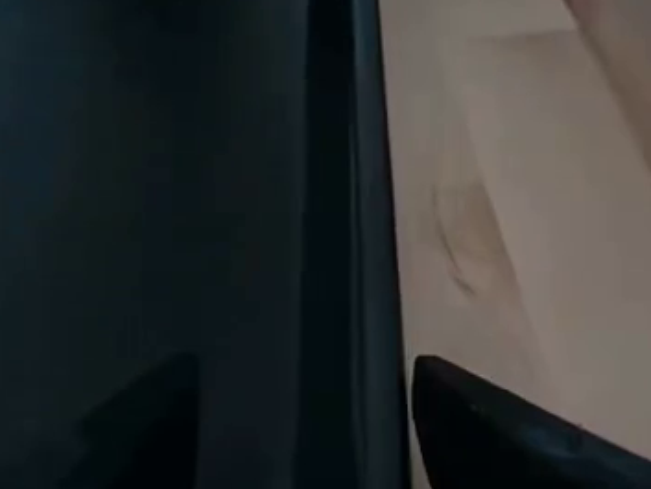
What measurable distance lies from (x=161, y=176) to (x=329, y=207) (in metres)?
0.052

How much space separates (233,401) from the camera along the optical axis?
13.5 centimetres

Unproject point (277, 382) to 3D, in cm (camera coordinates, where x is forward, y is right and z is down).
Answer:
(13.9, -1.2, 3.3)

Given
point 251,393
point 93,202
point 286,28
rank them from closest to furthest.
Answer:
point 251,393, point 93,202, point 286,28

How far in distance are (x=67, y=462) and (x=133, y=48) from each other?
176mm

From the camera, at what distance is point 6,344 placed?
0.146 m

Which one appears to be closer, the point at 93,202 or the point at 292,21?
the point at 93,202

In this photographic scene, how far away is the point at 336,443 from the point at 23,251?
10.3 centimetres

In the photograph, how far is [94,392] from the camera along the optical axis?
0.135 meters

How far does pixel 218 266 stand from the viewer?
158 mm

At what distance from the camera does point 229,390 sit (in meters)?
0.137

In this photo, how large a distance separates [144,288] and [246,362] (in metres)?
0.036

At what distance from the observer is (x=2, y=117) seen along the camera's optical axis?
0.191 meters

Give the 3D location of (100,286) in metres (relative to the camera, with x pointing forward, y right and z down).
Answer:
(0.155, -0.061, 0.011)

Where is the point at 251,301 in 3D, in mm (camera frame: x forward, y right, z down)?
(152, -19, 15)

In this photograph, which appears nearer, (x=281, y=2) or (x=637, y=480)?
(x=637, y=480)

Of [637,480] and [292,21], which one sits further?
[292,21]

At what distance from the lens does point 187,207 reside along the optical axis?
0.554 ft

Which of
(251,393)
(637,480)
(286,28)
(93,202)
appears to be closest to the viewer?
(637,480)

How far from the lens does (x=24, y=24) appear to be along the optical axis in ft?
0.709

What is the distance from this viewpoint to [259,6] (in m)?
0.213

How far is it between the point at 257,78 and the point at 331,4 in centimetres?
3.9
